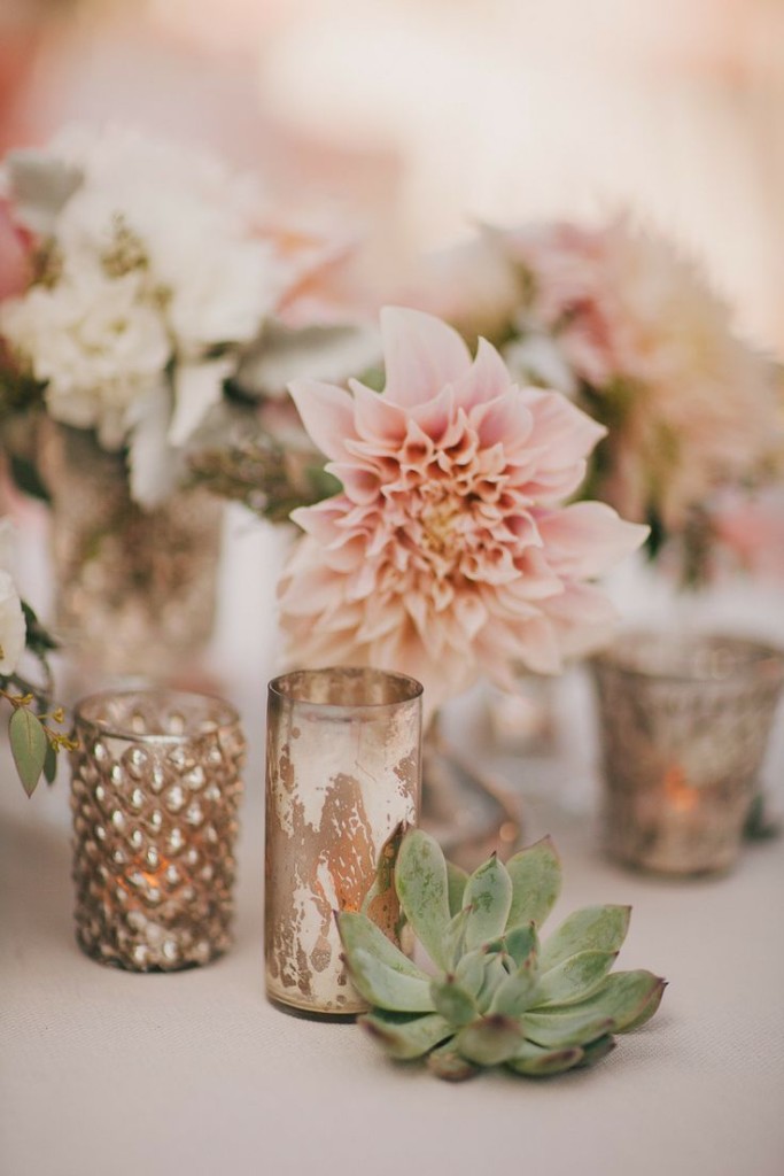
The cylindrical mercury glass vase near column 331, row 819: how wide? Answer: 1.8 inches or so.
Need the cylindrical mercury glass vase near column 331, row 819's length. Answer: Around 4.1 inches, longest side.
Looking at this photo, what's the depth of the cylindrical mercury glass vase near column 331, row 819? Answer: Close to 23.6 inches.
